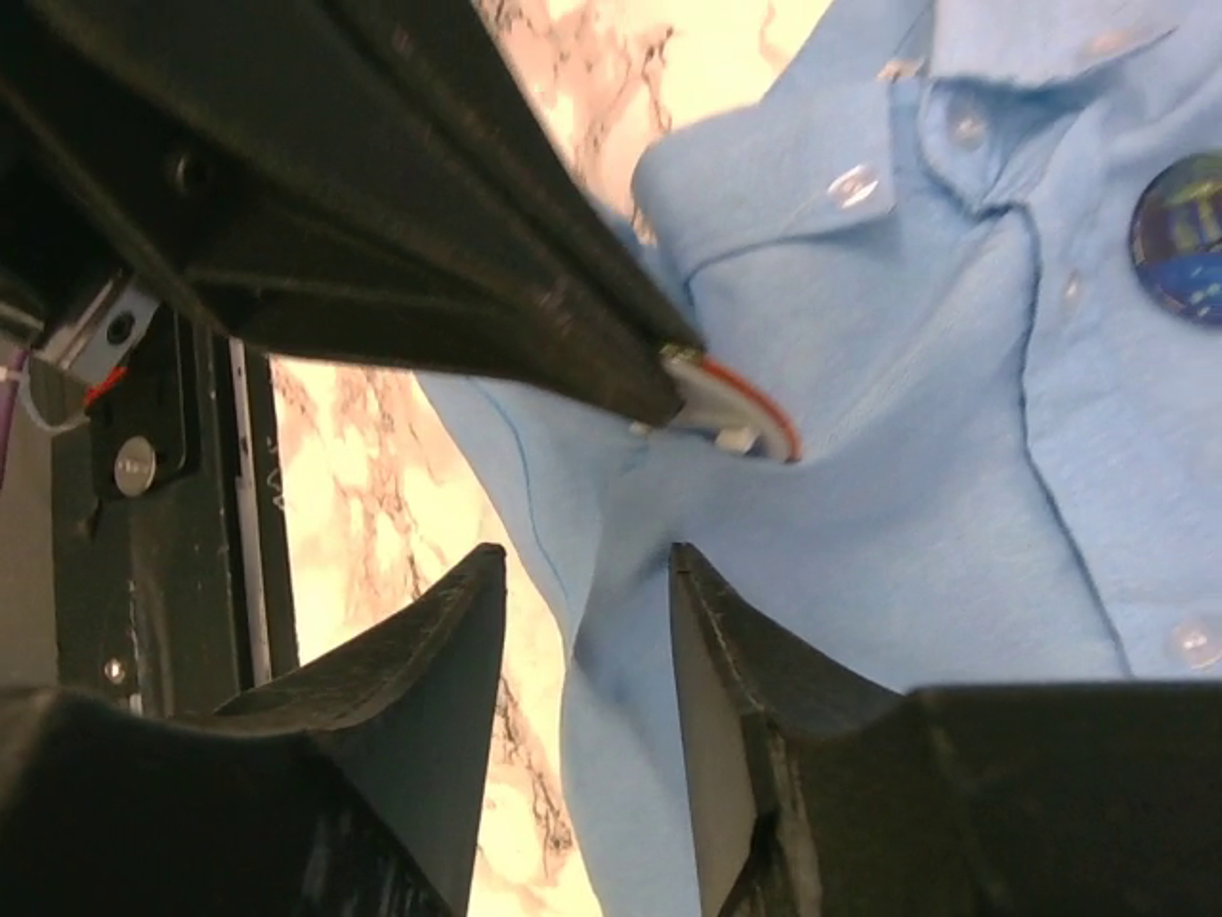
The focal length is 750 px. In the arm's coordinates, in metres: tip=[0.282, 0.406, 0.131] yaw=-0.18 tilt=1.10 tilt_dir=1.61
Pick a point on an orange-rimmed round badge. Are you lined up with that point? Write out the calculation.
Orange-rimmed round badge: pixel (728, 409)
Spot straight below the gripper: (728, 577)
Error right in the picture ≈ 0.033 m
Error up in the picture ≈ 0.025 m
Picture right, in the arm's axes = (cos(yaw), sin(yaw)) = (cos(-0.18), sin(-0.18)) = (0.984, -0.179)
Picture up, in the arm's axes = (-sin(yaw), cos(yaw)) = (0.179, 0.984)
Move = error right × picture right + error up × picture up = 0.033 × (0.984, -0.179) + 0.025 × (0.179, 0.984) = (0.037, 0.019) m
New position = tip + move = (0.282, 0.406) + (0.037, 0.019) = (0.319, 0.425) m
Length of the move = √(0.037² + 0.019²) = 0.042 m
Lined up (within 0.02 m)? 0.042 ≥ 0.02, so no
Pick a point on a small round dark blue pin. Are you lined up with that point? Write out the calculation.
Small round dark blue pin: pixel (1177, 218)
Spot straight below the gripper: (728, 577)
Error right in the picture ≈ 0.127 m
Error up in the picture ≈ 0.084 m
Picture right, in the arm's axes = (cos(yaw), sin(yaw)) = (cos(-0.18), sin(-0.18)) = (0.984, -0.179)
Picture up, in the arm's axes = (-sin(yaw), cos(yaw)) = (0.179, 0.984)
Move = error right × picture right + error up × picture up = 0.127 × (0.984, -0.179) + 0.084 × (0.179, 0.984) = (0.140, 0.060) m
New position = tip + move = (0.282, 0.406) + (0.140, 0.060) = (0.422, 0.466) m
Length of the move = √(0.140² + 0.060²) = 0.152 m
Lined up (within 0.02 m)? 0.152 ≥ 0.02, so no
